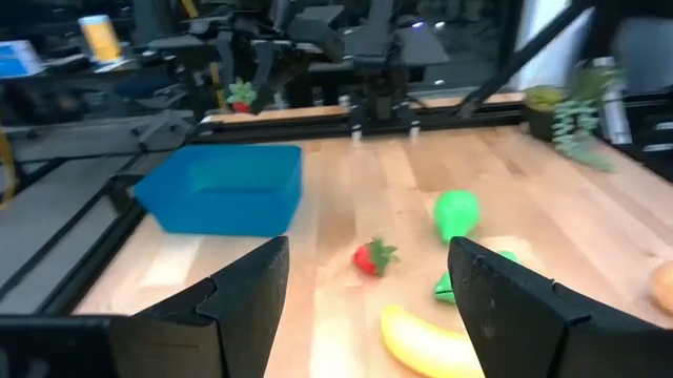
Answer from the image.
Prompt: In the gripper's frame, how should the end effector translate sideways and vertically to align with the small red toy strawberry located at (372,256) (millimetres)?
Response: 22 mm right; 119 mm down

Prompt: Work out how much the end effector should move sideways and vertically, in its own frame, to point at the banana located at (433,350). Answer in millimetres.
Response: 59 mm right; 138 mm down

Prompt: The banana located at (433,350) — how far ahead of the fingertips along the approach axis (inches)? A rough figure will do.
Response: 4 in

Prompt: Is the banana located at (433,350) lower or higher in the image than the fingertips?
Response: lower

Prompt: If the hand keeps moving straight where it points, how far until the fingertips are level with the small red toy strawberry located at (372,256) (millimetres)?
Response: 198 mm

